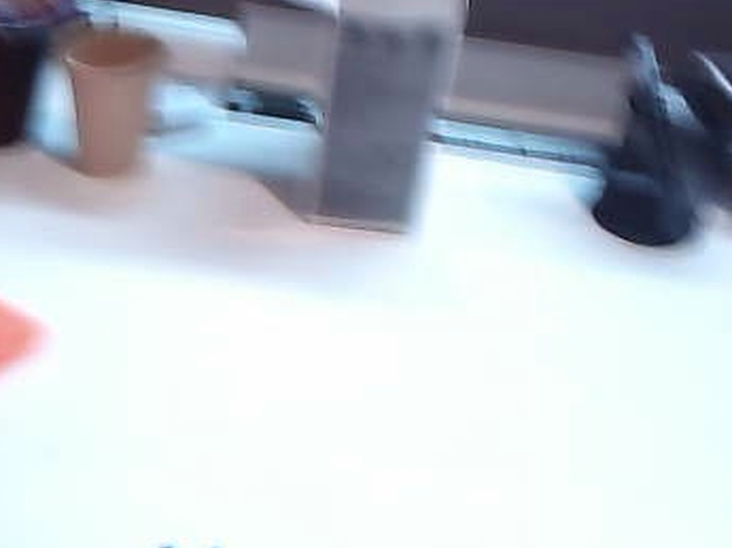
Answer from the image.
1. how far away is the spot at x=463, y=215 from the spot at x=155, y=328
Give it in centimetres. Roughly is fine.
26cm
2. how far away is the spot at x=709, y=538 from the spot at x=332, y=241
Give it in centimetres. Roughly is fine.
29cm
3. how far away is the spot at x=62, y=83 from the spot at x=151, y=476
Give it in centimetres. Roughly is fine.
39cm
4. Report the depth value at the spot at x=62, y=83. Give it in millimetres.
743mm
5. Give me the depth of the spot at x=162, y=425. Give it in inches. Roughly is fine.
20in
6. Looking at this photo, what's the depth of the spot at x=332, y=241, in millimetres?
659mm
